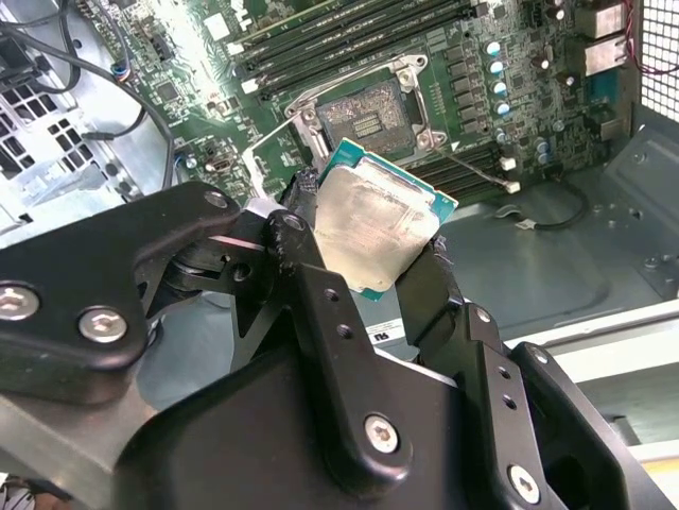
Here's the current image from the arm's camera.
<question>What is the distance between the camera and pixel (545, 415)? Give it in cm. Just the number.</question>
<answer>9.9</answer>
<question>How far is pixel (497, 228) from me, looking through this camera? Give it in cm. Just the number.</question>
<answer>31.2</answer>
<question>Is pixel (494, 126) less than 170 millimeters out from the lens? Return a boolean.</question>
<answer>False</answer>
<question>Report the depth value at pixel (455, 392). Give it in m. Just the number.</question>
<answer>0.090</answer>
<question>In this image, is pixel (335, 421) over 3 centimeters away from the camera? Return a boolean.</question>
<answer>True</answer>
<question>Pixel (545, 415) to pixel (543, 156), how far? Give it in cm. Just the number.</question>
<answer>25.4</answer>
